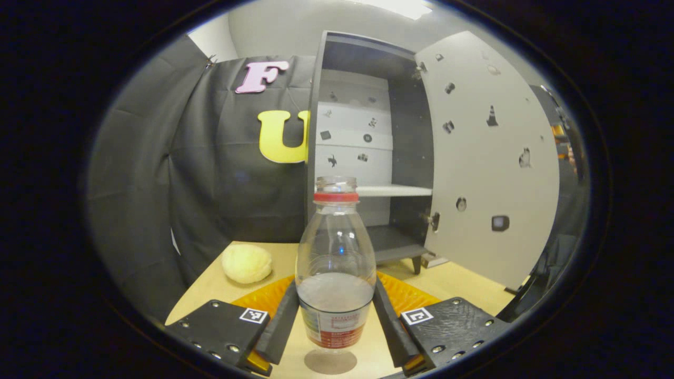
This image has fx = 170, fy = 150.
[request] Estimate depth: the dark cabinet near [368, 158].
[reply] 716 millimeters
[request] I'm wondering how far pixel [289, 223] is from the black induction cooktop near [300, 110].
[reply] black induction cooktop not found
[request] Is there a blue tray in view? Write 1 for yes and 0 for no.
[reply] 0
